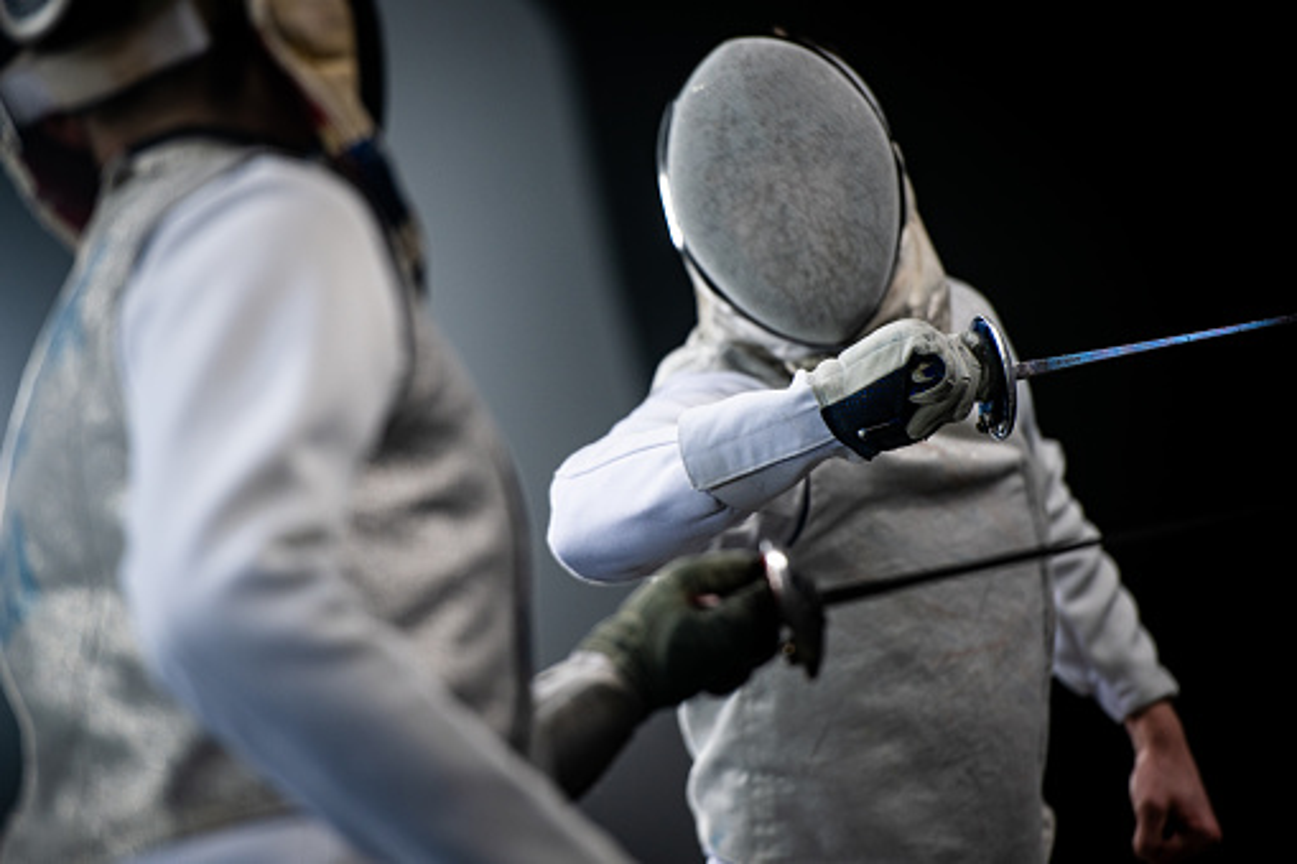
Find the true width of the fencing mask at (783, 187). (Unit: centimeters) About 21.3 cm.
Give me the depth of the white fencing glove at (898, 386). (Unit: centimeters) About 187.9 cm.
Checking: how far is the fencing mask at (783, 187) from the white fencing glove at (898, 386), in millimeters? About 283 mm.
